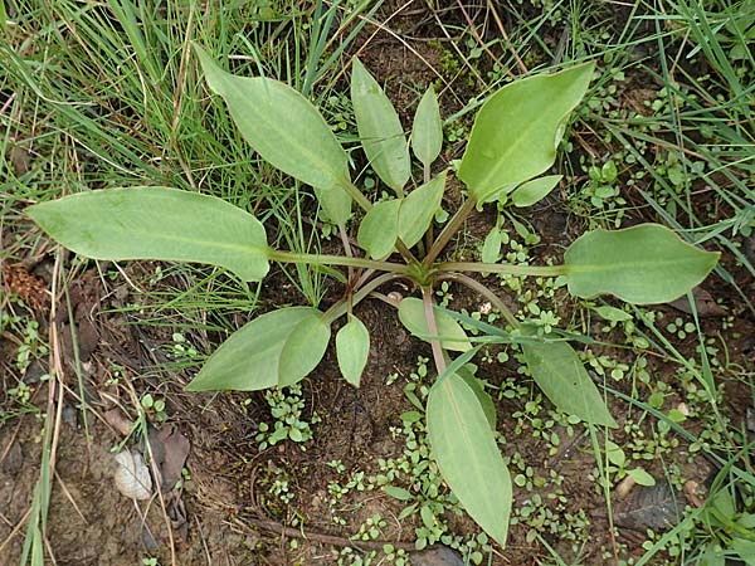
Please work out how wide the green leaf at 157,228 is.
To grasp the green leaf at 157,228, the gripper must open about 0.036 meters.
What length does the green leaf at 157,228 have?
Based on the photo, the length of the green leaf at 157,228 is estimated at 0.123 meters.
